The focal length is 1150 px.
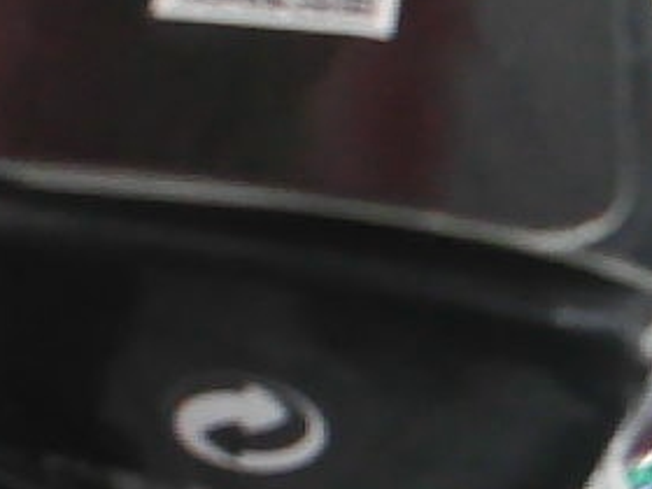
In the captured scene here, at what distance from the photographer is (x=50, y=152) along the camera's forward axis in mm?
55

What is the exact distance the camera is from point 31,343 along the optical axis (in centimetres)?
6.0

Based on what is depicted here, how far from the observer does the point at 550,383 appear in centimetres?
5.8

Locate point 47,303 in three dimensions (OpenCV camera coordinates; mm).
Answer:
(-14, 3, 58)

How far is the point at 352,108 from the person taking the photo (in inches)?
2.28

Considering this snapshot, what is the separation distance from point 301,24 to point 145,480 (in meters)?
0.03

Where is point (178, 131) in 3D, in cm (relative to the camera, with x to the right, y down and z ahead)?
(-0.7, -0.6, 5.6)

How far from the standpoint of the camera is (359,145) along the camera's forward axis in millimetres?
57

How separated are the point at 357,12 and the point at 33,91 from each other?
0.058 ft

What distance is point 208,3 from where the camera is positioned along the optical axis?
0.202 ft

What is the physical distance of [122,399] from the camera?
63mm

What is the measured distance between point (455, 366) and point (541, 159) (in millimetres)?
11

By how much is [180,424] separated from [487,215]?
22 mm

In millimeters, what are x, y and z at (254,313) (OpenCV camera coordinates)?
(-4, 3, 56)

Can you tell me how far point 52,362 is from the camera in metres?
0.06

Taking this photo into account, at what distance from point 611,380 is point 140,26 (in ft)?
0.10

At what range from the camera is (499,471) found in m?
0.06
